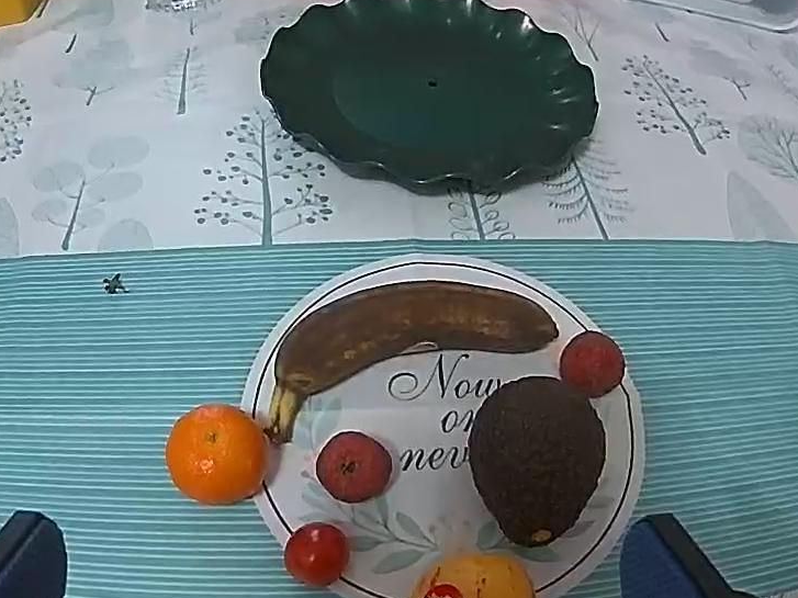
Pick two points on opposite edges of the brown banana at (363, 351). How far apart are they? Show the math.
Real size ≈ 12.9 cm
Edge pixels: (275, 384), (517, 295)
Size in the image = √((517 - 275)² + (384 - 295)²) = 258 px
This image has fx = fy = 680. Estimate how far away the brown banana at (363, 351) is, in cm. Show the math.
Depth = focal length × real size / size in the image = 680 × 12.9 / 258 = 34.0 cm
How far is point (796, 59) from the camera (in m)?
0.538
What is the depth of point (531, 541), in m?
0.270
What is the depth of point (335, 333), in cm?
32.2
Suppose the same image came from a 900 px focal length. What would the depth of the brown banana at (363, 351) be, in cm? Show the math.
Depth = focal length × real size / size in the image = 900 × 12.9 / 258 = 45.0 cm
